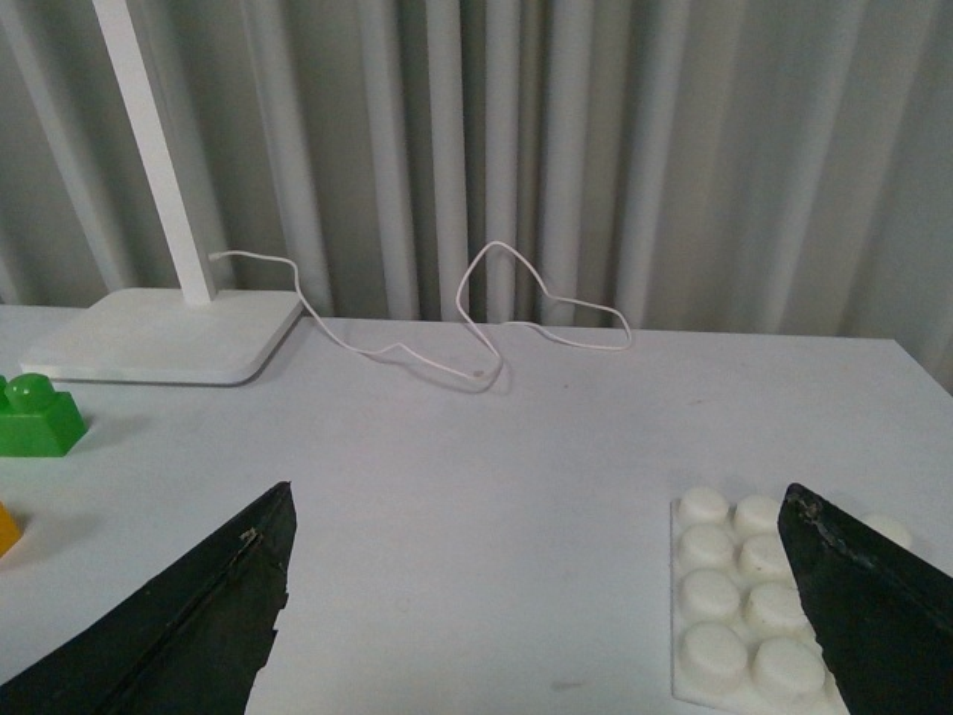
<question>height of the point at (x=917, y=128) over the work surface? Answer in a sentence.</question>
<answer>Relative to the work surface, the height of the point at (x=917, y=128) is 7.1 inches.</answer>
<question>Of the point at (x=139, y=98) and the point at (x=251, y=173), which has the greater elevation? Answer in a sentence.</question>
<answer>Of the point at (x=139, y=98) and the point at (x=251, y=173), the point at (x=139, y=98) is higher.</answer>
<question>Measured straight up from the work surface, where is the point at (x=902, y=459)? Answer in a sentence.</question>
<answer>Relative to the work surface, the height of the point at (x=902, y=459) is 0.0 inches.</answer>
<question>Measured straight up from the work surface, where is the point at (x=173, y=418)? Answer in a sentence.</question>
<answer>Measured up from the work surface, the point at (x=173, y=418) is at 0.0 inches.</answer>
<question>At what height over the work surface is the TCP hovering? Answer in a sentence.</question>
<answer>To bring its tips level with the work surface, the hand must descend 7.9 inches.</answer>
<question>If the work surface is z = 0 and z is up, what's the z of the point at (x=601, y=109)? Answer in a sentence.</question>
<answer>The point at (x=601, y=109) is 7.5 inches above the work surface.</answer>
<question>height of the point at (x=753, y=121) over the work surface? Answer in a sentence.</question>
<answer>Relative to the work surface, the height of the point at (x=753, y=121) is 7.2 inches.</answer>
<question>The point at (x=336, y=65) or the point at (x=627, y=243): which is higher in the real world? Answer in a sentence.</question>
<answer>The one that's higher is the point at (x=336, y=65).</answer>
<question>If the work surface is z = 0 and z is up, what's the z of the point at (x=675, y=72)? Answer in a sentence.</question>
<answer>The point at (x=675, y=72) is 8.8 inches above the work surface.</answer>
